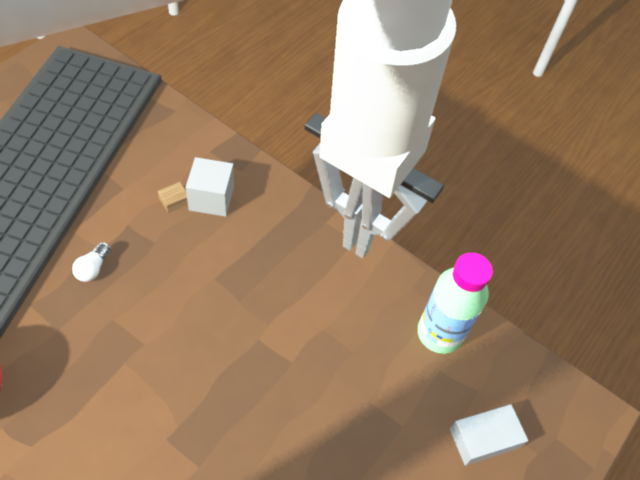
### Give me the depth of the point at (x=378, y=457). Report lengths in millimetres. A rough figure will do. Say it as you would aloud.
five hundred ninety-four millimetres

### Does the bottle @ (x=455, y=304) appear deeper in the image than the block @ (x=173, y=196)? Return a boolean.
false

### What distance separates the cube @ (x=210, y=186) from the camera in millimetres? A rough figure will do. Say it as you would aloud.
six hundred eighty-six millimetres

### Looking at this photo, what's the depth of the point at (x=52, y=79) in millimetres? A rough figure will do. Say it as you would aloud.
seven hundred seventy-seven millimetres

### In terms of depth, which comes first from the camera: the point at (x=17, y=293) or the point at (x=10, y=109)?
the point at (x=17, y=293)

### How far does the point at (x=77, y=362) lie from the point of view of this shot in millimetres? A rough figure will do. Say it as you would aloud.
six hundred nineteen millimetres

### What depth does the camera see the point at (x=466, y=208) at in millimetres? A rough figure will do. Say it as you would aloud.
one thousand seven hundred thirty-nine millimetres

